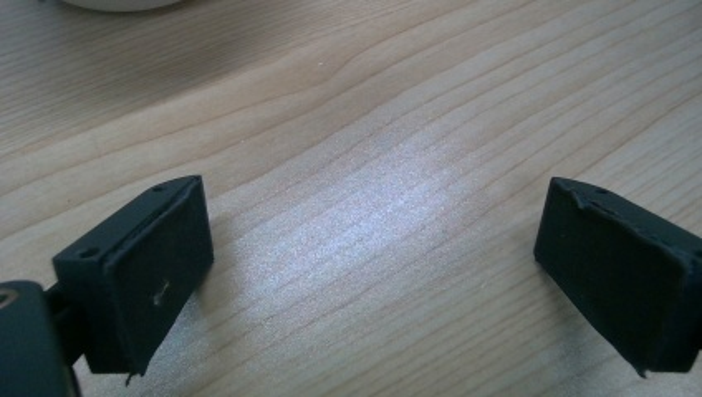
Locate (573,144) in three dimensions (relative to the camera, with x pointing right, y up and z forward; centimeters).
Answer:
(7.2, 1.8, 11.6)

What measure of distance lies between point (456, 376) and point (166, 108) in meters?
0.118

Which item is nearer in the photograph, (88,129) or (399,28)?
(88,129)

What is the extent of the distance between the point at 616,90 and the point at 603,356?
0.297 feet

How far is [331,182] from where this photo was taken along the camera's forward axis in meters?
0.109

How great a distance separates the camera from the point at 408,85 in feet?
0.407

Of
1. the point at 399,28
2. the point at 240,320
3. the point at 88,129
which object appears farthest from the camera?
the point at 399,28

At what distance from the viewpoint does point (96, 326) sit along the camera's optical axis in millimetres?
59

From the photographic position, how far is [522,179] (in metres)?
0.111

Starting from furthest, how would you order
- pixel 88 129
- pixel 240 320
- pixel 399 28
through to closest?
pixel 399 28 > pixel 88 129 > pixel 240 320

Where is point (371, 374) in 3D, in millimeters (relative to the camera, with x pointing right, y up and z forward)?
(5, -44, 89)

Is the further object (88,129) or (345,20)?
(345,20)

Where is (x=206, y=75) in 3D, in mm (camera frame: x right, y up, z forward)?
(-50, 43, 124)

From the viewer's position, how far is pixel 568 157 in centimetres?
11.4

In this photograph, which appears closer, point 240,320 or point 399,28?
point 240,320

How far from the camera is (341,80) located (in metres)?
0.124

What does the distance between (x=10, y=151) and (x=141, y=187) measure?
0.146ft

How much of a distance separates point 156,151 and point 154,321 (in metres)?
0.063

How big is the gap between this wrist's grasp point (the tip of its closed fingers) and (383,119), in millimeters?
29

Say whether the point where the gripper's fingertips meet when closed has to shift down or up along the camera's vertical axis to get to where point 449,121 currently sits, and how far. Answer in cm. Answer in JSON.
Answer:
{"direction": "up", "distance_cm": 2.7}

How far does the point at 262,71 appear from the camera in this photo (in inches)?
4.92

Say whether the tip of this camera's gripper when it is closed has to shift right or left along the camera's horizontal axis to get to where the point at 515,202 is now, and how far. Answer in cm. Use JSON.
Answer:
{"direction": "right", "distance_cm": 4.0}

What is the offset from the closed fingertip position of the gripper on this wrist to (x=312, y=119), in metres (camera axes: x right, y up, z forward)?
(-0.023, 0.028, 0.006)

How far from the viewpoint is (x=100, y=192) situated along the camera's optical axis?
0.106 meters

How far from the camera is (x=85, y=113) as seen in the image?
11.7 centimetres

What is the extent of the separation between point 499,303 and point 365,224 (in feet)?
0.138

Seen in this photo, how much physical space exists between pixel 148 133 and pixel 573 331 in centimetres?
13.7
